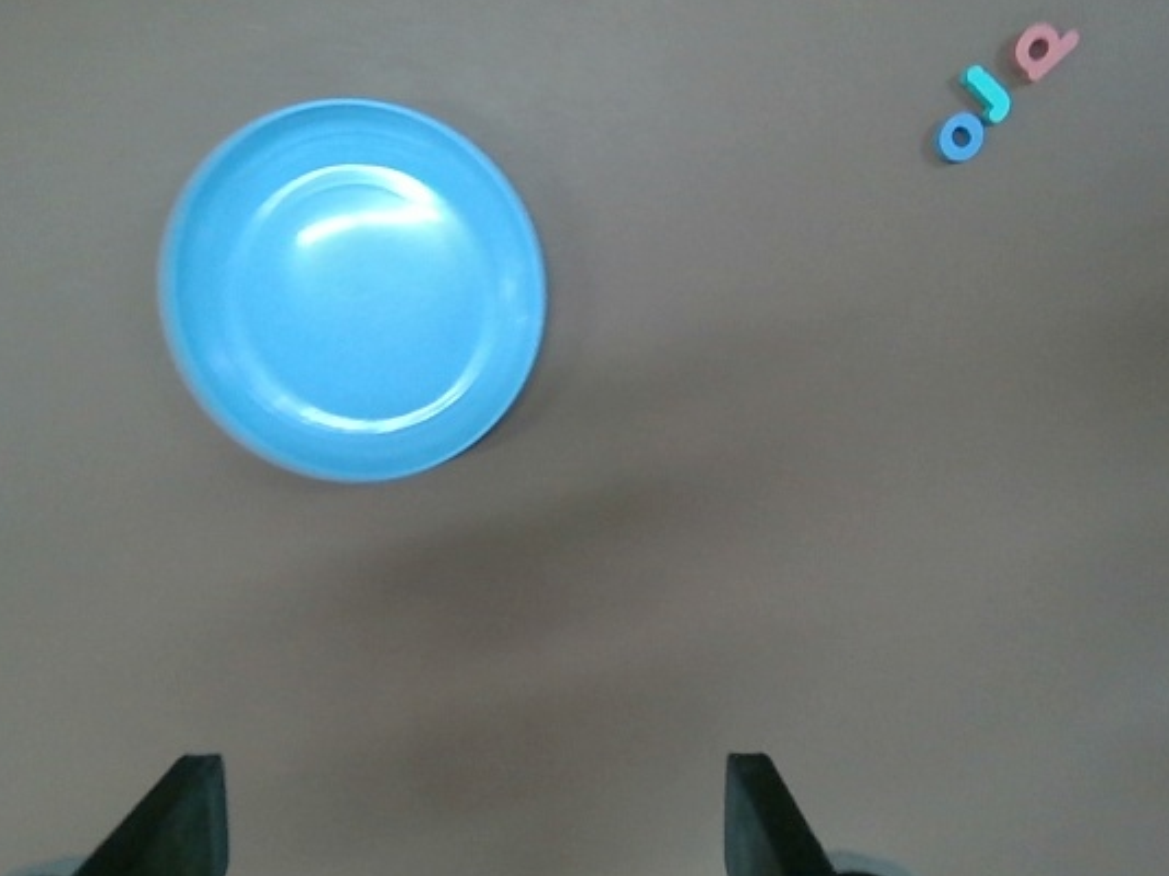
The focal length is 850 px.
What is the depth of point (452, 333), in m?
0.467
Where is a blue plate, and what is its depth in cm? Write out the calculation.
Position in the image: (353, 268)
Edges: (160, 291), (544, 291)
Apparent span = 544 - 160 = 384 px
True span ≈ 19.9 cm
Distance = focal length × true span / apparent span = 850 × 19.9 / 384 = 44.0 cm
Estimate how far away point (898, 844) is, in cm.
56.0
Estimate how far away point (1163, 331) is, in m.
0.498
